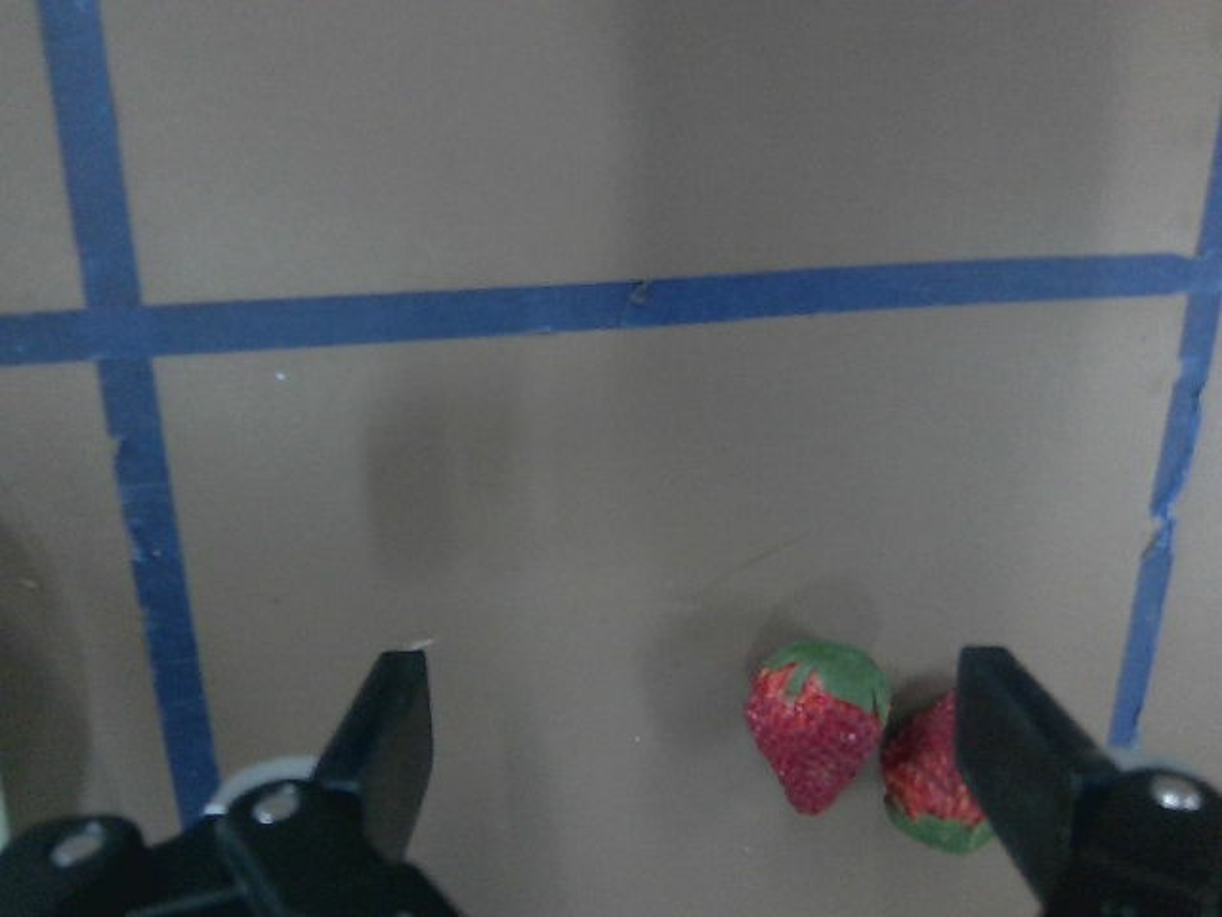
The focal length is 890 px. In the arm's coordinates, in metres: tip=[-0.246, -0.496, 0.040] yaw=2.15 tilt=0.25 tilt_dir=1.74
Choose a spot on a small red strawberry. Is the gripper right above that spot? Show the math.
Small red strawberry: pixel (821, 702)
Where the gripper would land: (635, 566)
Gap right in the image: about 0.037 m
Gap up in the image: about -0.026 m
Image right, in the arm's axes = (cos(yaw), sin(yaw)) = (cos(2.15), sin(2.15)) = (-0.547, 0.837)
Image up, in the arm's axes = (-sin(yaw), cos(yaw)) = (-0.837, -0.547)
Move = gap right * image right + gap up * image up = 0.037 * (-0.547, 0.837) + (-0.026) * (-0.837, -0.547) = (0.002, 0.045) m
Goal = tip + move = (-0.246, -0.496) + (0.002, 0.045) = (-0.244, -0.451) m
Length of the move = sqrt(0.002^2 + 0.045^2) = 0.045 m
Lined up (within 0.02 m)? 0.045 >= 0.02, so no
